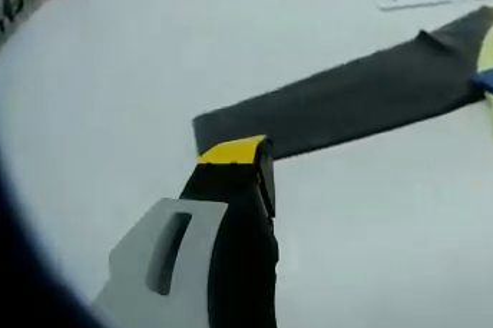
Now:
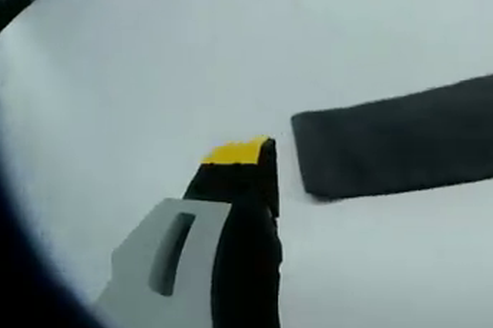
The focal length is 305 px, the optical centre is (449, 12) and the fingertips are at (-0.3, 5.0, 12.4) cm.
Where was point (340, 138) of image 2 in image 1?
[220, 131]
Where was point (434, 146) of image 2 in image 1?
[291, 127]
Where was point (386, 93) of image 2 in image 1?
[259, 91]
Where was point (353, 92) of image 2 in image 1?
[235, 94]
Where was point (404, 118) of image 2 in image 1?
[270, 108]
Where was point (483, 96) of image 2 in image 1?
[334, 83]
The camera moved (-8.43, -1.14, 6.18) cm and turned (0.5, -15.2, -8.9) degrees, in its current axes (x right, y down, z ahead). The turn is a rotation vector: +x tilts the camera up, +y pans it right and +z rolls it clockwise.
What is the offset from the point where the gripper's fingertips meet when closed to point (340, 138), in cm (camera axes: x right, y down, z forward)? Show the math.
Match in image 1: (220, 131)
Lens distortion: too large to triangulate
Estimated depth ≈ 21.3 cm
Right of the camera ≈ -8.5 cm
Down from the camera ≈ 9.8 cm
From the fingertips = (right, down, depth) - fingertips = (-8.5, 9.8, 21.3) - (-0.3, 5.0, 12.4) = (-8.2, 4.8, 8.9) cm
Between the fingers? no
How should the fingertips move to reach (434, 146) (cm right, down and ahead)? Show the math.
Match in image 1: (291, 127)
Lens distortion: too large to triangulate
Estimated depth ≈ 21.8 cm
Right of the camera ≈ -1.1 cm
Down from the camera ≈ 10.3 cm
From the fingertips = (right, down, depth) - fingertips = (-1.1, 10.3, 21.8) - (-0.3, 5.0, 12.4) = (-0.8, 5.3, 9.4) cm
Between the fingers? no
